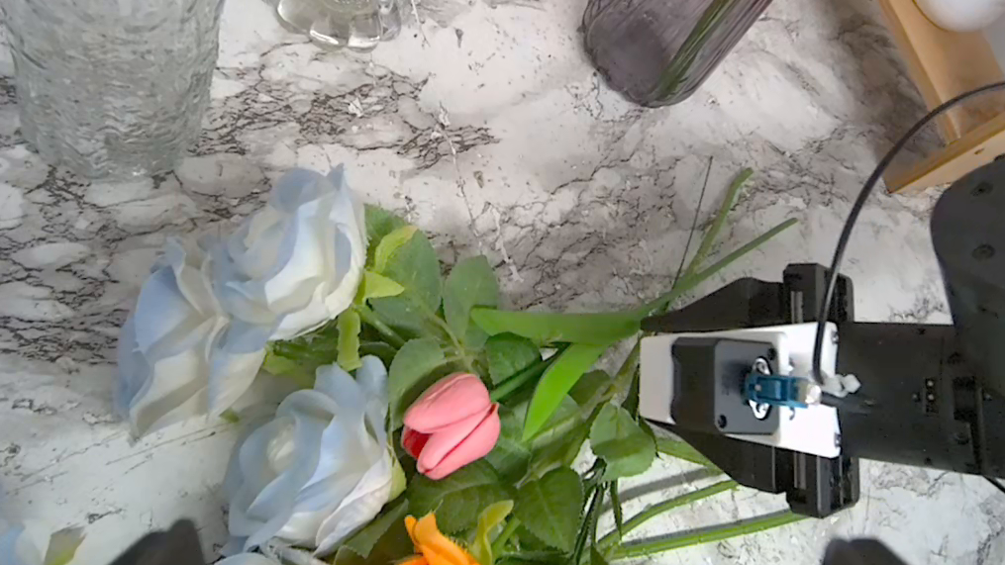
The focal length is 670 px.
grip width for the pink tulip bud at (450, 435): 0.038 meters.
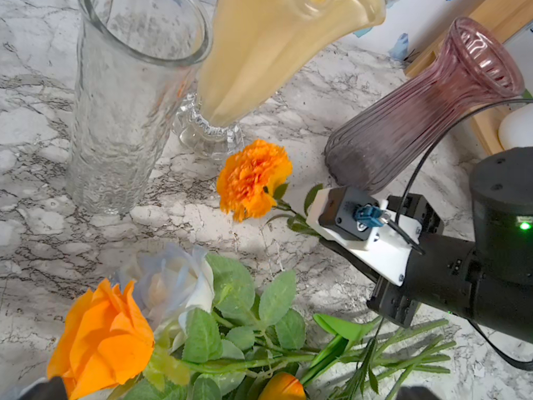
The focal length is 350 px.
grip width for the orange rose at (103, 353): 0.058 meters.
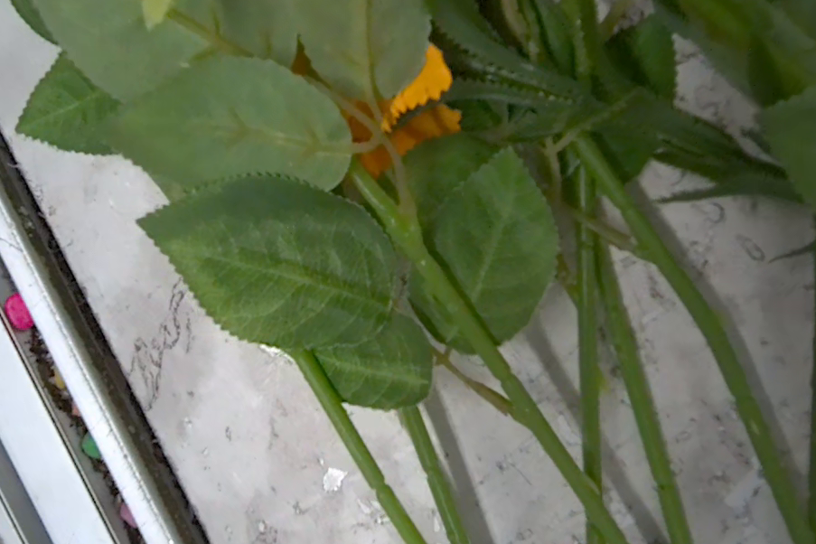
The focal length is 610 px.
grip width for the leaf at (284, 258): 0.038 meters.
